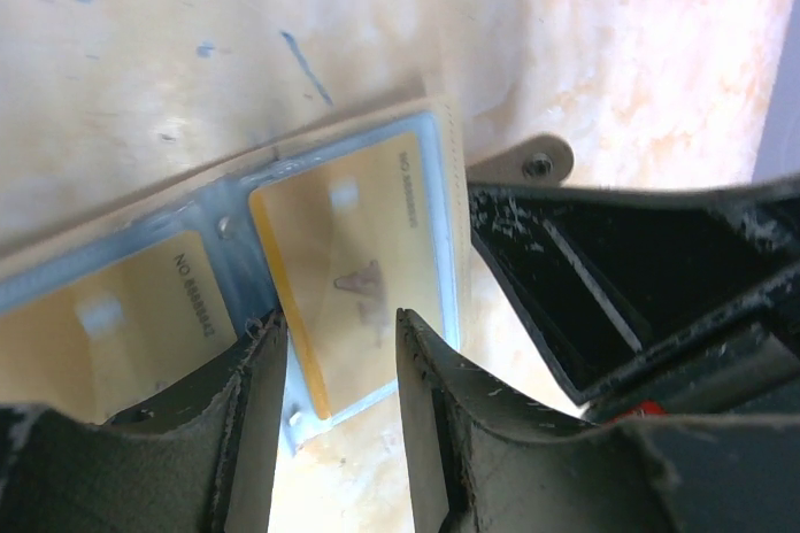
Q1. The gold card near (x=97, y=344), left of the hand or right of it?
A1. left

